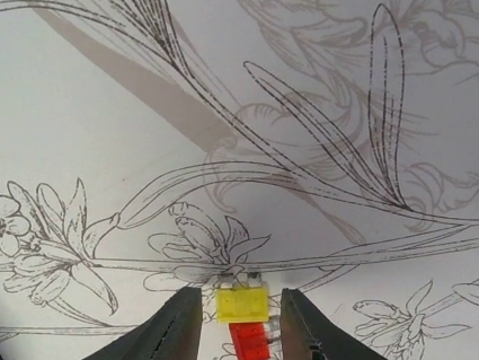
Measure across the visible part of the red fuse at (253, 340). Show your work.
True size ≈ 1.2 cm
Edges: (234, 346), (265, 338)
Apparent size = √((265 − 234)² + (346 − 338)²) = 32 px
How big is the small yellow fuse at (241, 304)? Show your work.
True size ≈ 1.8 cm
Edges: (217, 305), (267, 303)
Apparent size = √((267 − 217)² + (305 − 303)²) = 50 px
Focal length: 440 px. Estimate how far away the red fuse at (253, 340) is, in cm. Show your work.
Depth = focal length × true size ÷ apparent size = 440 × 1.2 ÷ 32 = 16.5 cm
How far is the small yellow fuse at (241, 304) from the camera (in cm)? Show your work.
Depth = focal length × true size ÷ apparent size = 440 × 1.8 ÷ 50 = 15.8 cm
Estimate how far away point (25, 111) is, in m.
0.135
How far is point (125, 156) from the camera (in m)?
0.141
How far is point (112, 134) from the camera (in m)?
0.138
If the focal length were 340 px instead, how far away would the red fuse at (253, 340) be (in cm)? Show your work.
Depth = focal length × true size ÷ apparent size = 340 × 1.2 ÷ 32 = 12.8 cm
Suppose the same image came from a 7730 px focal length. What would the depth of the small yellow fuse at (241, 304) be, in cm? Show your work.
Depth = focal length × true size ÷ apparent size = 7730 × 1.8 ÷ 50 = 278.3 cm
